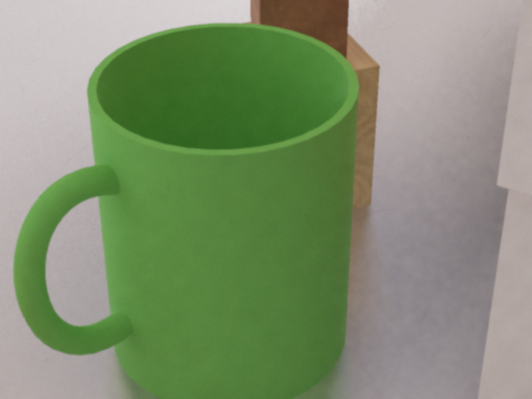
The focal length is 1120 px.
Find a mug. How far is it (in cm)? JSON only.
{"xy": [212, 223], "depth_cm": 34.2}
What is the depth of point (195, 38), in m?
0.40
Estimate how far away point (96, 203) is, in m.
0.49
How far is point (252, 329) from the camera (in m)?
0.37
